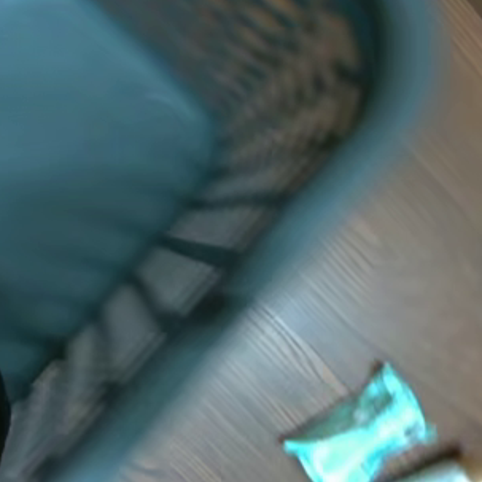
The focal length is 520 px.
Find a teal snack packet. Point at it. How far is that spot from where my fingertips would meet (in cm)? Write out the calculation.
Where the fingertips would meet: pixel (269, 396), depth ≈ 9.5 cm
Teal snack packet: pixel (344, 444), depth ≈ 44.6 cm
Forward = object depth - fingertip depth = 44.6 - 9.5 = 35.1 cm
Right of the fingertips ≈ 6.1 cm
Down from the fingertips ≈ 16.6 cm
Straight-line distance = √(forward² + right² + down²) = √(35.1² + 6.1² + 16.6²) = 39.3 cm
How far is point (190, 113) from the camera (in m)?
0.427
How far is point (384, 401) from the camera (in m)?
0.466
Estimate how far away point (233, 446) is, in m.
0.451
